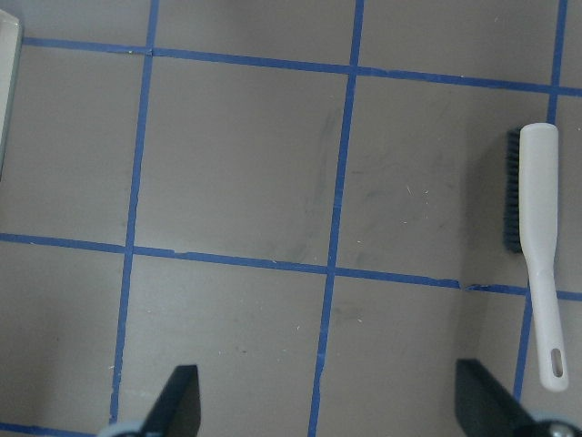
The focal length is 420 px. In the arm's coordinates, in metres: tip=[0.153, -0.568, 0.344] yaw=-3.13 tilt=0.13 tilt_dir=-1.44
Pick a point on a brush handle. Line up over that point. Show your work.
Brush handle: pixel (538, 138)
Going straight down, the gripper lands at: (310, 276)
Error right in the picture ≈ 0.238 m
Error up in the picture ≈ 0.145 m
Picture right, in the arm's axes = (cos(yaw), sin(yaw)) = (cos(-3.13), sin(-3.13)) = (-1.000, -0.012)
Picture up, in the arm's axes = (-sin(yaw), cos(yaw)) = (0.012, -1.000)
Move = error right · picture right + error up · picture up = 0.238 · (-1.000, -0.012) + 0.145 · (0.012, -1.000) = (-0.236, -0.148) m
Target = tip + move = (0.153, -0.568) + (-0.236, -0.148) = (-0.083, -0.716) m
Length of the move = √((-0.236)² + (-0.148)²) = 0.279 m
Lined up to begin with (within 0.02 m)? 0.279 ≥ 0.02, so no
